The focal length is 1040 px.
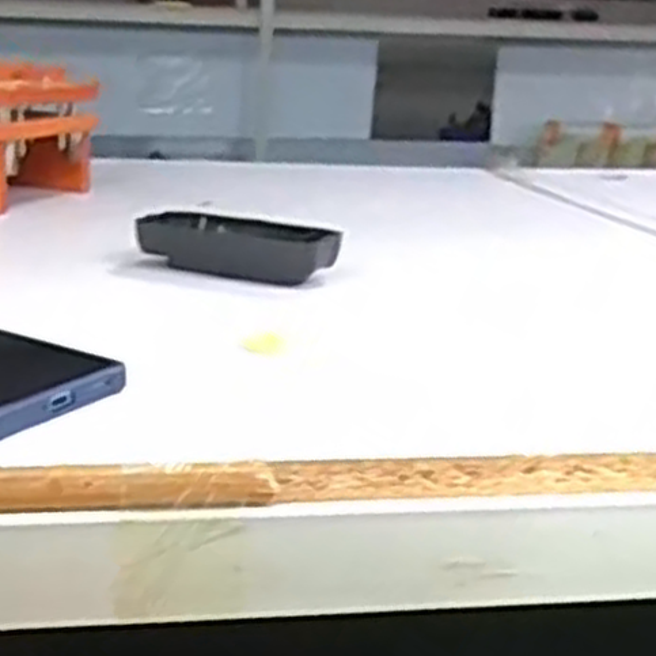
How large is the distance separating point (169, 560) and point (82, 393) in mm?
75

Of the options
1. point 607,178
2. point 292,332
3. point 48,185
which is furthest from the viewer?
point 607,178

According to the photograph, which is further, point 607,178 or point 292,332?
point 607,178

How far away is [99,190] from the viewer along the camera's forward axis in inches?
32.81

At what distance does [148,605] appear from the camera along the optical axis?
12.89 inches

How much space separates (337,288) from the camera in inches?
23.35

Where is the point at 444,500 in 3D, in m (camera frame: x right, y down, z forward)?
(0.039, 0.058, 0.345)

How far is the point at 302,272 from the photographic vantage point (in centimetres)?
56.8

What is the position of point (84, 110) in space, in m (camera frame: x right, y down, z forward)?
(-0.184, -0.161, 0.801)

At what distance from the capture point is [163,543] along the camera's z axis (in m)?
0.322

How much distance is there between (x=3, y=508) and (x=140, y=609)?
57 mm

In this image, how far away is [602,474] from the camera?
360mm

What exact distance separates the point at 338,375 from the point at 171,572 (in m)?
0.291

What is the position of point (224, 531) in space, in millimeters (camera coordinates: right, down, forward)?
(-33, 65, 327)

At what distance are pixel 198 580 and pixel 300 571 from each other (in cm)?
3.4

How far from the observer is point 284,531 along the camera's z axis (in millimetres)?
331

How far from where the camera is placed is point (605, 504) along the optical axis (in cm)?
35.7

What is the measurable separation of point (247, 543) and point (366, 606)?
0.163 ft

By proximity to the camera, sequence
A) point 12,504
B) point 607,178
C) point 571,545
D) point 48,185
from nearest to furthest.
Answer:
point 12,504
point 571,545
point 48,185
point 607,178

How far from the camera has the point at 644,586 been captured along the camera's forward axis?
364 mm

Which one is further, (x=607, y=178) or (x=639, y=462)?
(x=607, y=178)

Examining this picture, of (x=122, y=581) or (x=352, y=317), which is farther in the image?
(x=352, y=317)
